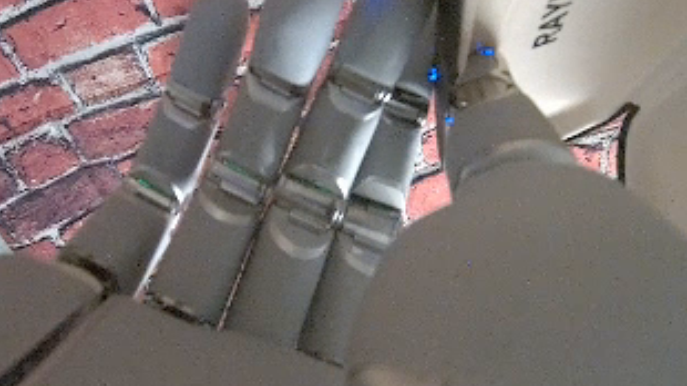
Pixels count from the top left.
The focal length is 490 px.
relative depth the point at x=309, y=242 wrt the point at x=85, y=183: -58.1 cm
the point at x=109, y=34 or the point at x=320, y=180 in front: The point at x=320, y=180
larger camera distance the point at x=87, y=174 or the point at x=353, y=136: The point at x=87, y=174
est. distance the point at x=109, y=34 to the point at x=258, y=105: 56.9 cm
